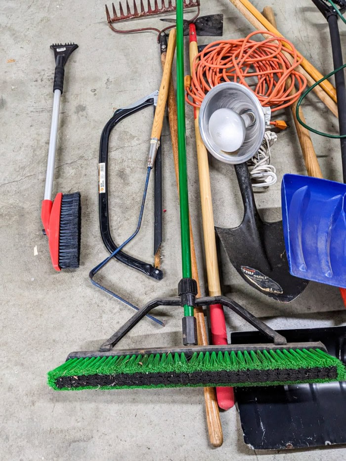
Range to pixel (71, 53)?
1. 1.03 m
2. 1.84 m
2. 1.84 m

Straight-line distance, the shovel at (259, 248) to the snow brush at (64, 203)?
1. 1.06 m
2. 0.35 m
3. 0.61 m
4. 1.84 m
3. 0.61 m

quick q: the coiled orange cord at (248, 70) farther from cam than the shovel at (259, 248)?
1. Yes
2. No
1. Yes

